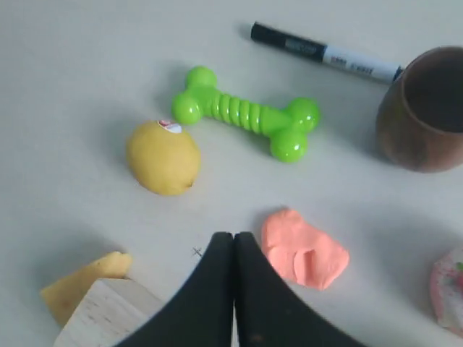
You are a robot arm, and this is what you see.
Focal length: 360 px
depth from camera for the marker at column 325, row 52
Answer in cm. Roughly 32.3 centimetres
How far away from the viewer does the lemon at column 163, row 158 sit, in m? Roughly 0.290 metres
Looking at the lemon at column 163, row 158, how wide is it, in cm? Roughly 6.8 centimetres
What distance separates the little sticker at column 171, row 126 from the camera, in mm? Roughly 301 millimetres
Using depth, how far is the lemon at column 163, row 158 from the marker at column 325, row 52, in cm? Roughly 17.4 centimetres
